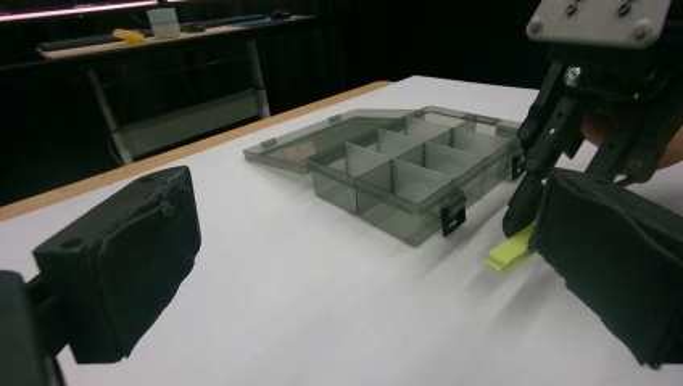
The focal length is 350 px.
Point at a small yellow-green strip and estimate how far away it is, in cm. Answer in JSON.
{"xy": [511, 253], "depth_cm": 20.6}
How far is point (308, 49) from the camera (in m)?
2.027
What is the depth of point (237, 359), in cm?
19.9
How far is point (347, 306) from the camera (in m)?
0.226
